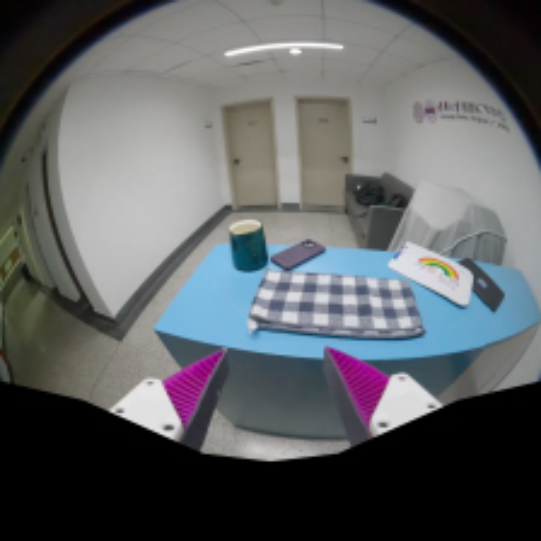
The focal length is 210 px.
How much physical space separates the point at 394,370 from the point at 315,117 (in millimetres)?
3877

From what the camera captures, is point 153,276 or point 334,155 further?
point 334,155

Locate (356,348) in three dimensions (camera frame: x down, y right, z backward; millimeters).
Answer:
(147, 159, -351)

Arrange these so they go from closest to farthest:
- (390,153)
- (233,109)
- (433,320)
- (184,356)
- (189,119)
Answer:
1. (433,320)
2. (184,356)
3. (189,119)
4. (390,153)
5. (233,109)

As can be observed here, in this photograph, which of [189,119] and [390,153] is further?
[390,153]

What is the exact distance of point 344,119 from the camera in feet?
9.206

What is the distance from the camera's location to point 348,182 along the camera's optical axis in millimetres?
3073

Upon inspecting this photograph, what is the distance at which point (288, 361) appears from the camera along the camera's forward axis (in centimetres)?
37.0

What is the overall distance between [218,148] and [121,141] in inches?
91.07

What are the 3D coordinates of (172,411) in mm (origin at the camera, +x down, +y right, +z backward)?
(63, -43, -69)

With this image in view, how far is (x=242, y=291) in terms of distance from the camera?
0.517 metres

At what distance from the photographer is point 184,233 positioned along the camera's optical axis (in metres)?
2.735

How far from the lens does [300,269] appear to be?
57.6cm

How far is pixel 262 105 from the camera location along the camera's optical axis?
115.12 inches

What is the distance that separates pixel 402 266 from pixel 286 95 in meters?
3.649

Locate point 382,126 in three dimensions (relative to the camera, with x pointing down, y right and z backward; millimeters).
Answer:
(-2439, 1907, -2573)

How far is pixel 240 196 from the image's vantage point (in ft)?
13.152

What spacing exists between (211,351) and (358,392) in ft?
1.236

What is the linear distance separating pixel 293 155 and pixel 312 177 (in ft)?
1.771

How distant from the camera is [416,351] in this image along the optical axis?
0.317 meters

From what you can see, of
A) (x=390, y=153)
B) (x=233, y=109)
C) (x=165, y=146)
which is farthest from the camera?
(x=233, y=109)

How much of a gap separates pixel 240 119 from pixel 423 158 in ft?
10.284

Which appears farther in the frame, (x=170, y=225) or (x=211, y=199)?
(x=211, y=199)
